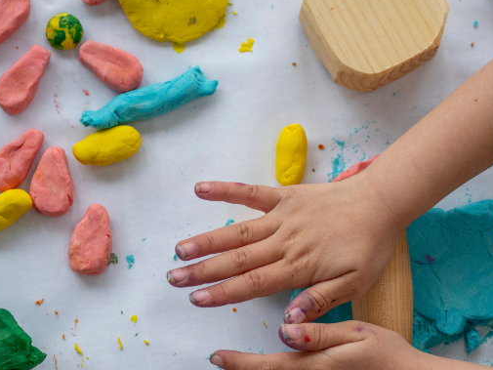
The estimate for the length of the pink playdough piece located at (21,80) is 0.04 metres.
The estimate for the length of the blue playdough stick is 0.08 metres.
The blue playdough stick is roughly 0.02 metres across.
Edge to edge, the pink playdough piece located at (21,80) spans 0.02 metres.
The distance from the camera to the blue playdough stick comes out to 0.46 metres.
